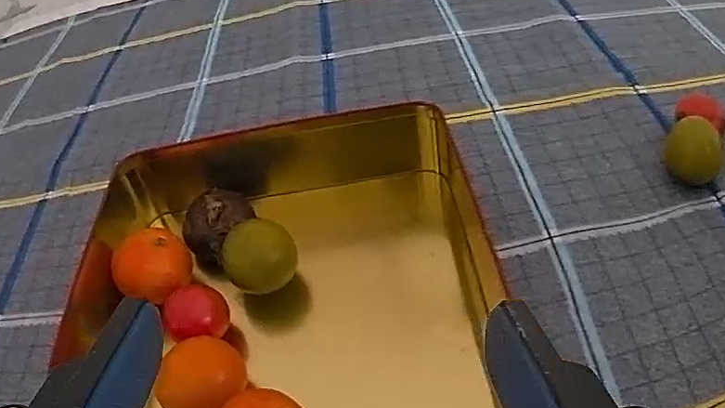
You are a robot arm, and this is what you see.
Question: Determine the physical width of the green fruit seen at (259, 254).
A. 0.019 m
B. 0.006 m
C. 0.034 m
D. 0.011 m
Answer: C

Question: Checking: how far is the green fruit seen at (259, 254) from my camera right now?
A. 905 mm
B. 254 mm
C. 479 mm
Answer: B

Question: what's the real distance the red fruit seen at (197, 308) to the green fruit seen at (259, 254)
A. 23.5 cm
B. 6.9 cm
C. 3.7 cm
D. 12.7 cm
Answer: C

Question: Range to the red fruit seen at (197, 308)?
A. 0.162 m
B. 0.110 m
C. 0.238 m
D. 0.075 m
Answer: C

